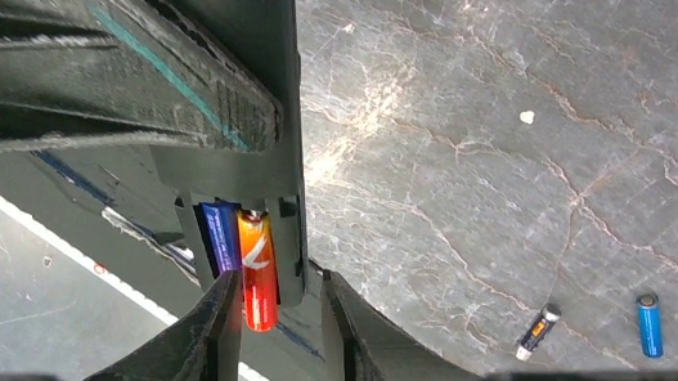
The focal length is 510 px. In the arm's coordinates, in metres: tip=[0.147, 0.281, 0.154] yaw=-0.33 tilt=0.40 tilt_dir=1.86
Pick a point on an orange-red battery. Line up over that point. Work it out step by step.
Orange-red battery: at (254, 225)
Going straight down, the gripper lands at: (281, 273)
Gap right in the picture ≈ -0.006 m
Gap up in the picture ≈ 0.019 m
Picture right, in the arm's axes = (cos(yaw), sin(yaw)) = (cos(-0.33), sin(-0.33)) = (0.946, -0.324)
Picture up, in the arm's axes = (-sin(yaw), cos(yaw)) = (0.324, 0.946)
Move = gap right × picture right + gap up × picture up = -0.006 × (0.946, -0.324) + 0.019 × (0.324, 0.946) = (0.000, 0.020) m
Target = tip + move = (0.147, 0.281) + (0.000, 0.020) = (0.147, 0.301) m
Distance to move = √(0.000² + 0.020²) = 0.02000 m
Lined up to begin with (within 0.02 m)? 0.02000 ≥ 0.02, so no
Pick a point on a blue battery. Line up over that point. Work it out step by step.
Blue battery: at (647, 303)
Going straight down, the gripper lands at: (281, 273)
Gap right in the picture ≈ 0.180 m
Gap up in the picture ≈ -0.098 m
Picture right, in the arm's axes = (cos(yaw), sin(yaw)) = (cos(-0.33), sin(-0.33)) = (0.946, -0.324)
Picture up, in the arm's axes = (-sin(yaw), cos(yaw)) = (0.324, 0.946)
Move = gap right × picture right + gap up × picture up = 0.180 × (0.946, -0.324) + (-0.098) × (0.324, 0.946) = (0.139, -0.151) m
Target = tip + move = (0.147, 0.281) + (0.139, -0.151) = (0.286, 0.130) m
Distance to move = √(0.139² + (-0.151)²) = 0.205 m
Lined up to begin with (within 0.02 m)? 0.205 ≥ 0.02, so no
